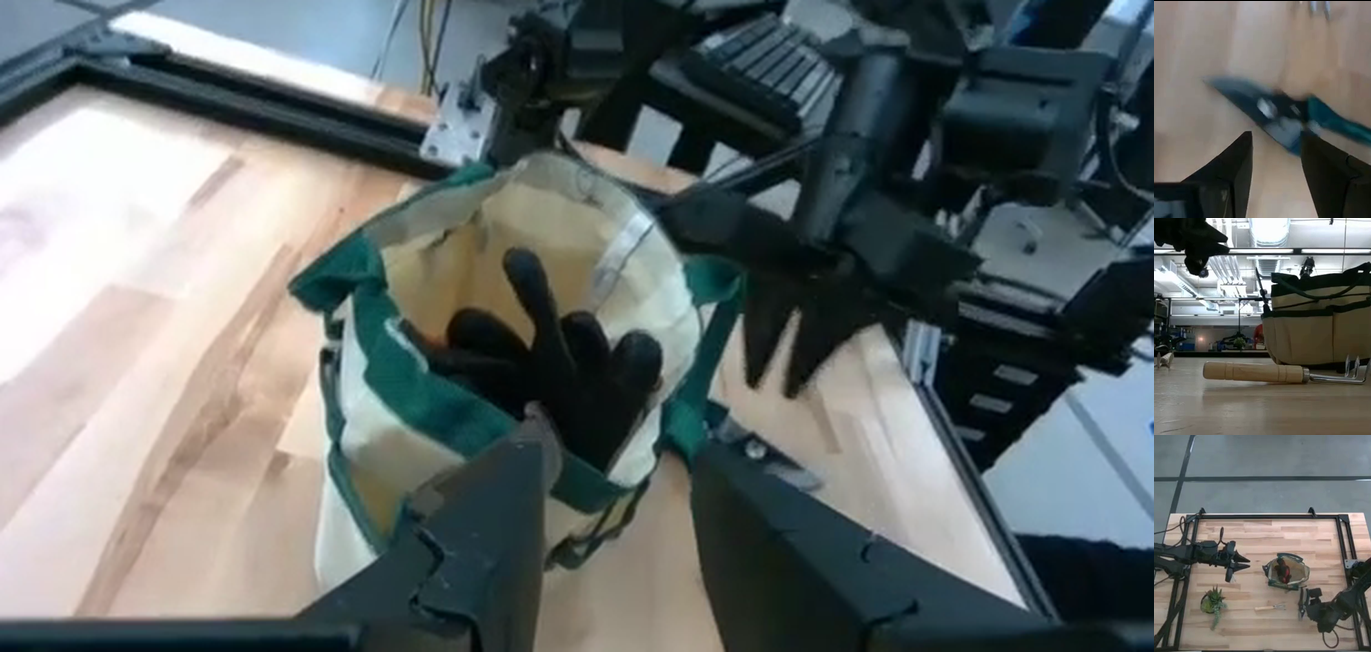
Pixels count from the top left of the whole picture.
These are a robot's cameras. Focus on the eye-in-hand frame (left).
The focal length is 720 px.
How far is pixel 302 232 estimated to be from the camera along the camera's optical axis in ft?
1.664

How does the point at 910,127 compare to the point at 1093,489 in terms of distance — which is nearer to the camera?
the point at 910,127

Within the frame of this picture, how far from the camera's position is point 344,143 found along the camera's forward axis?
60.3 cm

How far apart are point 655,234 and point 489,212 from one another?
68 millimetres

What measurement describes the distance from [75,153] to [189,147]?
0.250 feet

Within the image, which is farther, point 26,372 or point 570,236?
point 26,372

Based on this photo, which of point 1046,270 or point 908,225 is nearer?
point 908,225

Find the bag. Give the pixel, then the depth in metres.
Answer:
(505, 363), 0.273 metres

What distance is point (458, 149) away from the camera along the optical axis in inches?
24.69

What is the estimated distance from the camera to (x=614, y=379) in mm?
265

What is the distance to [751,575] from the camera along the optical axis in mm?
82

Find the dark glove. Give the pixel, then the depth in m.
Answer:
[563,363], 0.272 m

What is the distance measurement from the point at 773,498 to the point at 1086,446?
252.2 centimetres

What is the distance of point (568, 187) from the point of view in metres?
0.301

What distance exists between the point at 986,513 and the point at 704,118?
53.7 cm

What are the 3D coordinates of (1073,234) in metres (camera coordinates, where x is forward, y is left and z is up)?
(3.594, -2.442, 0.446)

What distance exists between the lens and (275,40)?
2.800 metres

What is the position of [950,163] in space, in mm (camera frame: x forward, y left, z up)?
(387, -198, 86)

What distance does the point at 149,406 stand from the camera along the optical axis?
355 mm
